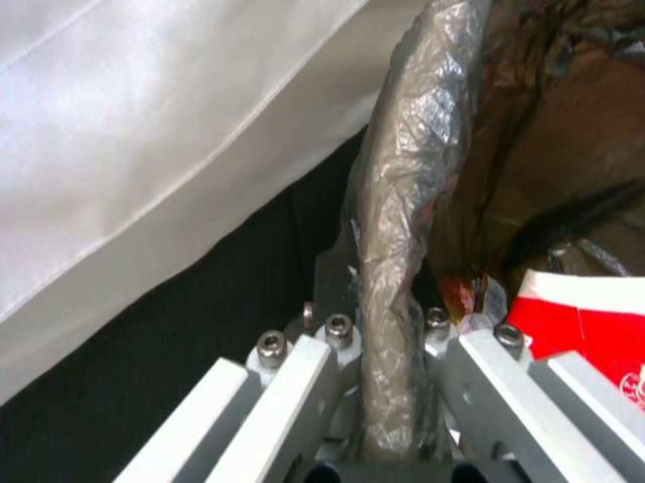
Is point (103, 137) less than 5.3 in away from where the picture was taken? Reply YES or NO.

YES

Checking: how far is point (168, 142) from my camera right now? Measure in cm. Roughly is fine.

10

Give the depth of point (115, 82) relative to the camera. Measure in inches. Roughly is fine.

3

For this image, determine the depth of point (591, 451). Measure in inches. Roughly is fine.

2

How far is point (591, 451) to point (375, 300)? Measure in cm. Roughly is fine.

5

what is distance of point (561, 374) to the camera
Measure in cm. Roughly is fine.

7

